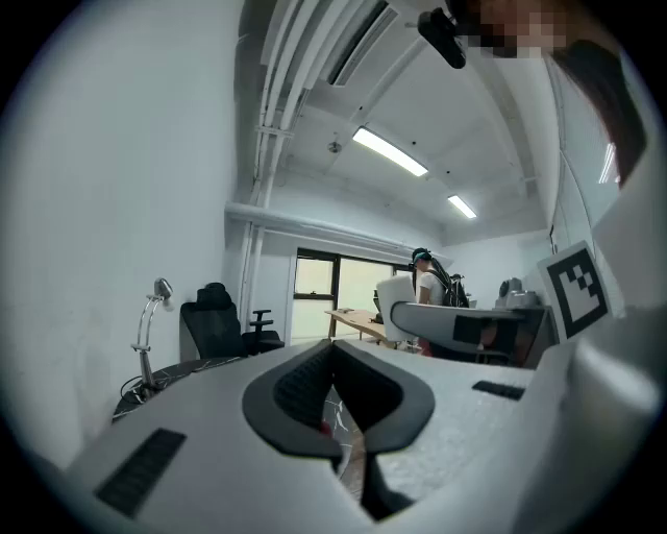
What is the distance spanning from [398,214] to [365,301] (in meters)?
2.33

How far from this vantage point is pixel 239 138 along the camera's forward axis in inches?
57.09

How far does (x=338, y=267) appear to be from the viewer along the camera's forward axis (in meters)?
3.21

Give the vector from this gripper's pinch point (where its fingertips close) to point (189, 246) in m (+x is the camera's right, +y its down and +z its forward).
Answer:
(-1.118, -0.194, 0.864)

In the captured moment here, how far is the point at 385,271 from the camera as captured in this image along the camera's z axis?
382.3 centimetres

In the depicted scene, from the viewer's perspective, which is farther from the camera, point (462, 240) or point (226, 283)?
point (462, 240)

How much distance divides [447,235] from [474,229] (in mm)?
878

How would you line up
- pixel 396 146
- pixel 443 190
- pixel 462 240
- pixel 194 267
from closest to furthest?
1. pixel 194 267
2. pixel 396 146
3. pixel 443 190
4. pixel 462 240

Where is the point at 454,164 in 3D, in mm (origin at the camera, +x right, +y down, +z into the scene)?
(2400, -1949, 2251)

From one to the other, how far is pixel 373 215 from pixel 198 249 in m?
3.16

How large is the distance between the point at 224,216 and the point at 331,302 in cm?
241.9

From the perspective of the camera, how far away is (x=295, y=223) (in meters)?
2.23

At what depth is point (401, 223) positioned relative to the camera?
12.071 ft

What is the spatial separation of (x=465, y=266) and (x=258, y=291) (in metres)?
5.17

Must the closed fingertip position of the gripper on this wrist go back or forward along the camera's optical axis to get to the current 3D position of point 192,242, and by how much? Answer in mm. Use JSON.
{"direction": "forward", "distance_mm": 907}

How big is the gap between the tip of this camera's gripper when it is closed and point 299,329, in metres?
2.97

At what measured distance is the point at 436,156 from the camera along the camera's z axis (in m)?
2.22

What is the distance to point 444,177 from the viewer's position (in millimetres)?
2559

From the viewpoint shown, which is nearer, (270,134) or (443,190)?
(270,134)

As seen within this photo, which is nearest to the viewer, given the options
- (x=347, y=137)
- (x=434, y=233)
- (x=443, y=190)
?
(x=347, y=137)

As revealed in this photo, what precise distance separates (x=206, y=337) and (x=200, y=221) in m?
0.97

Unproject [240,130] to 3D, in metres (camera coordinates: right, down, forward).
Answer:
(-1.089, -1.607, 1.375)

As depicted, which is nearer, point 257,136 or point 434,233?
point 257,136

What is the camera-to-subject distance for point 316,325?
9.617ft

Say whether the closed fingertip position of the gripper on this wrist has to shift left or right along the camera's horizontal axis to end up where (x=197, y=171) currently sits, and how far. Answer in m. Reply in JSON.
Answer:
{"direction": "left", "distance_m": 0.977}

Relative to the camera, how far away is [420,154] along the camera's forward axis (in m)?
2.22

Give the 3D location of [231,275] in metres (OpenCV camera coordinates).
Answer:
(-1.518, 0.173, 2.162)
